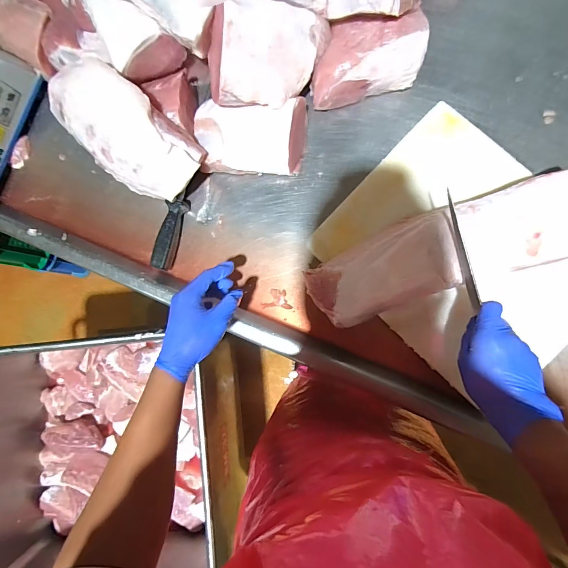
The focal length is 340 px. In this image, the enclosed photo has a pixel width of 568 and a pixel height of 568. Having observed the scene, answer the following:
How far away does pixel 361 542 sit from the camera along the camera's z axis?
0.566ft

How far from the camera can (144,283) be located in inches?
22.41

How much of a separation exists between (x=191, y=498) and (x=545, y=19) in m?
1.42

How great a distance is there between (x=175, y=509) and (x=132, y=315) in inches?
35.88

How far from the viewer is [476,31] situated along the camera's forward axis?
1.836 feet

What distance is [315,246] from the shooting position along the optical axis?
1.757 feet

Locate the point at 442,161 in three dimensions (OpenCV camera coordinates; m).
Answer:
(0.237, -0.183, 0.510)

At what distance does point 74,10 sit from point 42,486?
1.26 metres

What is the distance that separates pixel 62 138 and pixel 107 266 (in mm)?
271

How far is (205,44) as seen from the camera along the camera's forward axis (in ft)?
1.62

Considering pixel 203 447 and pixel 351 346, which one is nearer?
pixel 351 346

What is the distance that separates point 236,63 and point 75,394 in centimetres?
113.4

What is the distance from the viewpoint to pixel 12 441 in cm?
101.5

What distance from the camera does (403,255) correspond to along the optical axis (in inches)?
17.51

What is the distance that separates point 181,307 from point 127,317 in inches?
54.76

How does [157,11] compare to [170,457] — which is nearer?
[170,457]

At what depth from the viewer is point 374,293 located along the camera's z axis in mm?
450

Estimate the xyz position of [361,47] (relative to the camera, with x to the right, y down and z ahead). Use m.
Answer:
(0.115, -0.350, 0.504)

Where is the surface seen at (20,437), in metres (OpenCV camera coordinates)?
(-0.807, 0.469, 1.042)

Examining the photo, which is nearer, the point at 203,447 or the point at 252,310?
the point at 252,310

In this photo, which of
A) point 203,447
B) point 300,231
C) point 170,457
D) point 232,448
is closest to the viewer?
point 170,457

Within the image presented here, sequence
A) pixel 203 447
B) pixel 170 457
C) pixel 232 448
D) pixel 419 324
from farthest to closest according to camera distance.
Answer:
1. pixel 232 448
2. pixel 203 447
3. pixel 419 324
4. pixel 170 457

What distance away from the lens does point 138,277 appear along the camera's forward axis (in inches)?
22.59
